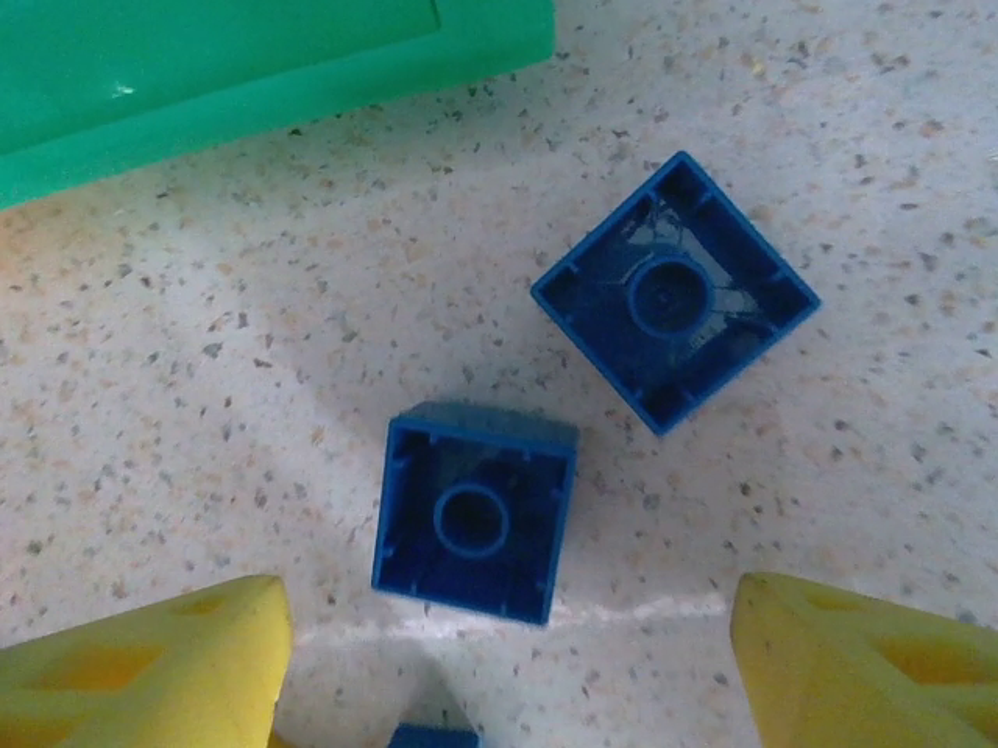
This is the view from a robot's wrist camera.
As seen in the picture, which way should the gripper move horizontally to close the gap between itself and the blue brick at pixel [674, 295]?
right

left or right: which way must the open-topped green plastic bin at pixel [116, 86] be moved to line up with the gripper?
right

On the screen, to get to the open-topped green plastic bin at pixel [116, 86], which vertical direction does the blue brick at pixel [674, 295] need to take?
up

If the gripper travels 10 mm the way it's pointing, do its fingertips stop short of the point level with the open-topped green plastic bin at pixel [116, 86]? Yes or no?
yes

